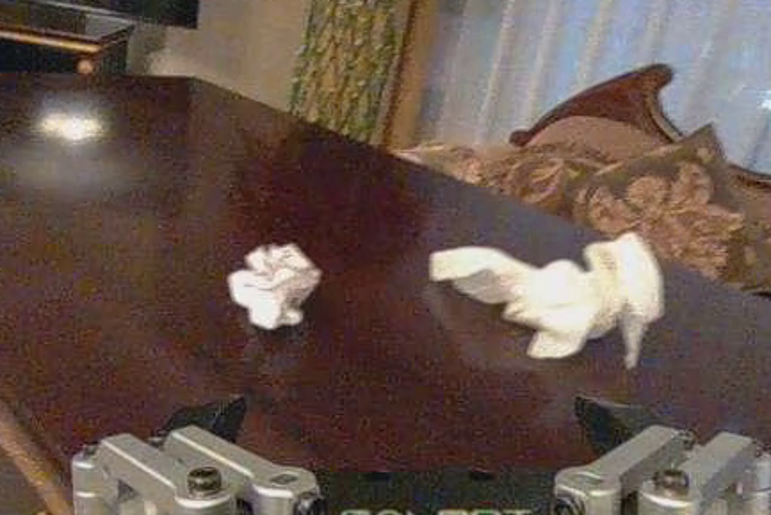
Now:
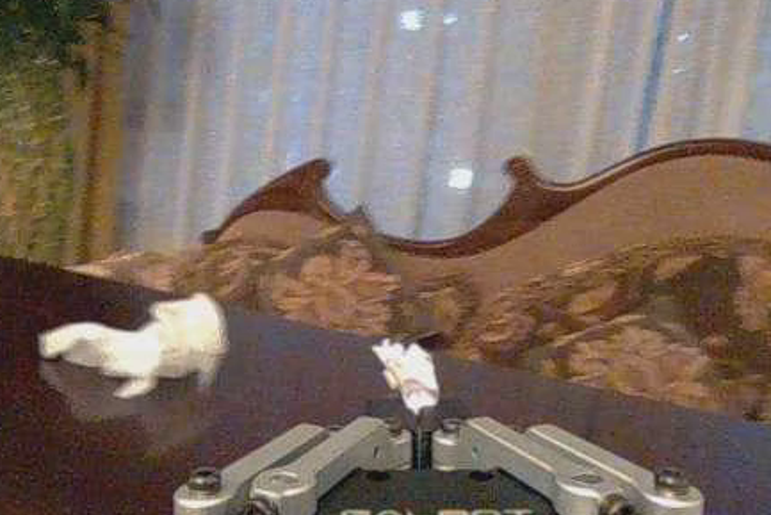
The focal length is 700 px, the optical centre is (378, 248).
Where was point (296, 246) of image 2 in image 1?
[623, 162]
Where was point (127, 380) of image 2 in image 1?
[536, 331]
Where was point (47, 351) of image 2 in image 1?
[436, 274]
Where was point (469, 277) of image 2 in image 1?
out of view
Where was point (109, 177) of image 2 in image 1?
[420, 62]
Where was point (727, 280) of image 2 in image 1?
out of view
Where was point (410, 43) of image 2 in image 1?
out of view
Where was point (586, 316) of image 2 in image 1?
out of view
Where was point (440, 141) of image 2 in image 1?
out of view
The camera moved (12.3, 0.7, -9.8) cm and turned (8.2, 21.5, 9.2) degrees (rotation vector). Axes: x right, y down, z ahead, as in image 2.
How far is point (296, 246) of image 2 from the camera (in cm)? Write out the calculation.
Match in image 1: (623, 162)
Lens distortion: small
Corrected for the turn = (623, 162) rotated by (-8.2, -21.5, -9.2) degrees = (343, 250)
Shift in x = 343 − 296 = 47 px
Pixels from centre = 343 − 378 = -35 px
Depth = (focal length × move right − pixels from centre × move ahead) / shift = (700 × 12.3 − (-35) × (-9.8)) / 47 = (8610 − 343) / 47 = 8267 / 47 = 175.9 cm
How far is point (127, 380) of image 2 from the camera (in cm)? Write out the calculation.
Match in image 1: (536, 331)
Lens distortion: small
Corrected for the turn = (536, 331) rotated by (-8.2, -21.5, -9.2) degrees = (291, 428)
Shift in x = 291 − 127 = 164 px
Pixels from centre = 291 − 378 = -87 px
Depth = (focal length × move right − pixels from centre × move ahead) / shift = (700 × 12.3 − (-87) × (-9.8)) / 164 = (8610 − 852.6) / 164 = 7757.4 / 164 = 47.3 cm
